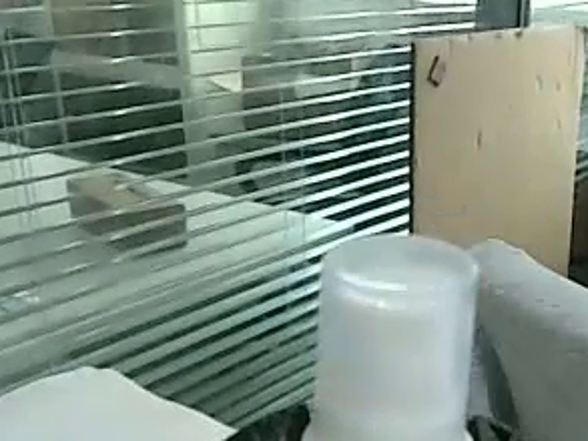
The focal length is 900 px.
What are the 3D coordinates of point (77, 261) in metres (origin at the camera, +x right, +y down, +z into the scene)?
(-0.194, 0.039, 0.858)

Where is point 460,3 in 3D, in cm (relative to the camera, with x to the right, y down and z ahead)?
(20.5, -26.8, 112.4)

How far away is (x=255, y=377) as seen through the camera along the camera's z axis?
102.9cm

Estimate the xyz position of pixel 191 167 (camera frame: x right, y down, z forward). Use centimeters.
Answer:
(-9.8, -5.1, 91.4)

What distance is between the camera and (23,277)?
32.53 inches

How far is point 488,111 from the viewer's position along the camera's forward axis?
1.134 m

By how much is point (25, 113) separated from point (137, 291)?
204mm

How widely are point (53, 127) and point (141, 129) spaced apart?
85mm

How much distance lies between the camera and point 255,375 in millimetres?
1028

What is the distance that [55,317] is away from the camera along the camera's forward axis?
0.857m

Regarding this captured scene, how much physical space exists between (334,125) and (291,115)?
6.5cm

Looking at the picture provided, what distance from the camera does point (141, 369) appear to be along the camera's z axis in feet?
3.042

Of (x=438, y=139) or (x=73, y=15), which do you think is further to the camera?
(x=438, y=139)

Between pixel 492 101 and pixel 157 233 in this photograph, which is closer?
pixel 157 233

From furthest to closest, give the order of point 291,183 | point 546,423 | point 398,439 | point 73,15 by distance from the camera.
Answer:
point 291,183 > point 73,15 > point 546,423 > point 398,439

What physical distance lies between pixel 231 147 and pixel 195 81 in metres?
0.079

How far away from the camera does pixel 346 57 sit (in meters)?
1.019

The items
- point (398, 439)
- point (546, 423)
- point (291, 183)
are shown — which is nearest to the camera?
point (398, 439)

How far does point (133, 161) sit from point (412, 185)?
14.43 inches

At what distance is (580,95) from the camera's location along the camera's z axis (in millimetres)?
1301

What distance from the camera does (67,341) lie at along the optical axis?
34.28 inches

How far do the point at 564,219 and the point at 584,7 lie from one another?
0.991 feet
